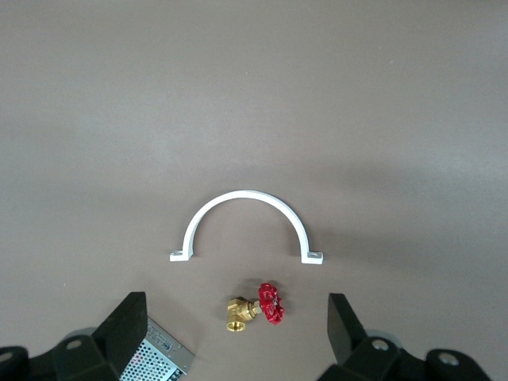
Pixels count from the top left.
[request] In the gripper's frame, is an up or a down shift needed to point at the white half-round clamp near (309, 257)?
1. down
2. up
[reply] 1. down
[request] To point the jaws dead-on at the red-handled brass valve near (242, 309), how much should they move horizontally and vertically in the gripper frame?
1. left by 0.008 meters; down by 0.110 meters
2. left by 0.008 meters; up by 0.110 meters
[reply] 1. left by 0.008 meters; down by 0.110 meters
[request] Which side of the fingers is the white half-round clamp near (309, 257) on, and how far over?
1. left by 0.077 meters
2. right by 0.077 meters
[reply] 2. right by 0.077 meters
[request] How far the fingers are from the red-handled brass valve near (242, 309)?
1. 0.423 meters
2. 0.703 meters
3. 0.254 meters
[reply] 3. 0.254 meters
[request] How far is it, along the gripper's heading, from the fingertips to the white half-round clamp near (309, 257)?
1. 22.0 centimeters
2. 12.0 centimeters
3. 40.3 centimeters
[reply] 1. 22.0 centimeters
